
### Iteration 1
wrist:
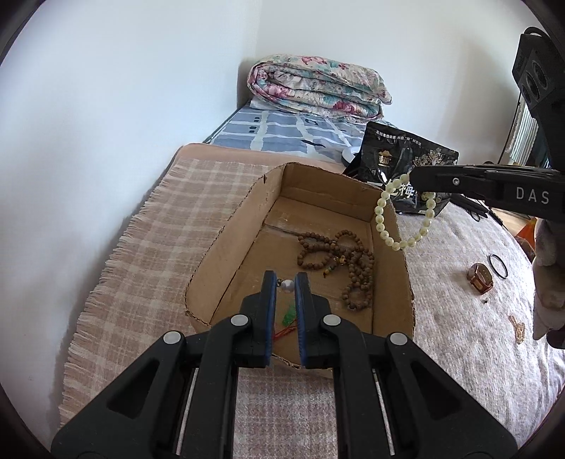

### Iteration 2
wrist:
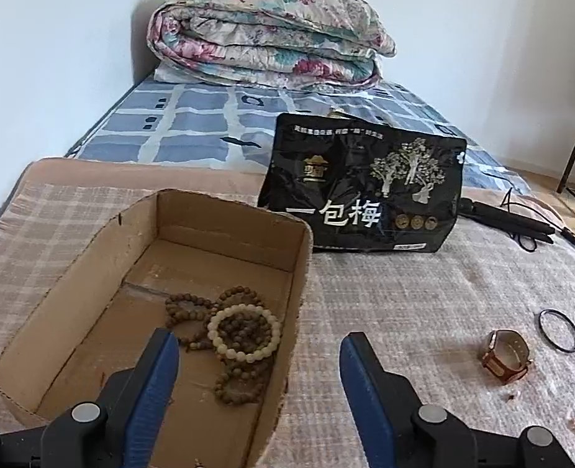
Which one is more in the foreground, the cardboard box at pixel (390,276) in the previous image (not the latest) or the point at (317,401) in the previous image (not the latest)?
That would be the point at (317,401) in the previous image (not the latest).


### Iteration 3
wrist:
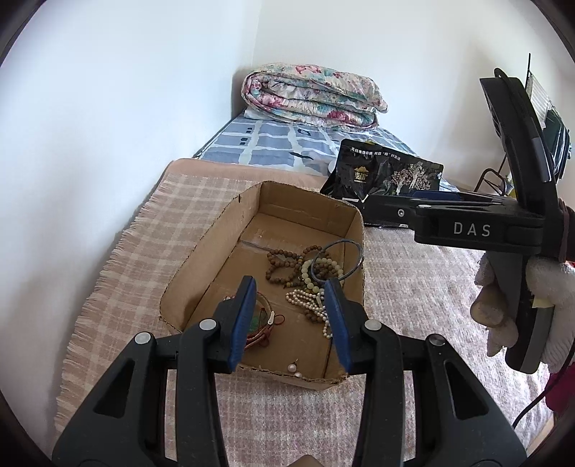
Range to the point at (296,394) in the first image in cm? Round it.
That's 14cm.

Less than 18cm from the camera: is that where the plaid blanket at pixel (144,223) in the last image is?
No

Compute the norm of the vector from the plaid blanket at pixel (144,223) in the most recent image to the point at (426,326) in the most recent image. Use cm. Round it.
Close to 46cm.

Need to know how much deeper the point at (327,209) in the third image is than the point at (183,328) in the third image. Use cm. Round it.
Looks like 15cm.

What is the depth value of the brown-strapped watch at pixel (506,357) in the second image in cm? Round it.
Close to 34cm.

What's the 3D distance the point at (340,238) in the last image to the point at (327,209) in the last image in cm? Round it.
About 5cm.

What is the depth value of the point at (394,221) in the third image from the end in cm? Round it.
About 25cm.

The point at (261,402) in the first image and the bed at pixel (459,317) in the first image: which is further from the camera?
The bed at pixel (459,317) in the first image, I'd say.

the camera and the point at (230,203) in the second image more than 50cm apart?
No

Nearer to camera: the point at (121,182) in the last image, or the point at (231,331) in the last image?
The point at (231,331) in the last image is nearer the lens.

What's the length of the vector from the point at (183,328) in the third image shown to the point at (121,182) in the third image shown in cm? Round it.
It's about 26cm.

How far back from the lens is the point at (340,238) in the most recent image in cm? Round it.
I'd estimate 36cm.

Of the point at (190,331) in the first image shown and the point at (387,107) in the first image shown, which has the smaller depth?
Looks like the point at (190,331) in the first image shown.

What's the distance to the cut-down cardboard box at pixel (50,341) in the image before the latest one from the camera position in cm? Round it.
Roughly 23cm from the viewpoint.

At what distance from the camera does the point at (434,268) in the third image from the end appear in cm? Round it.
Looks like 27cm.

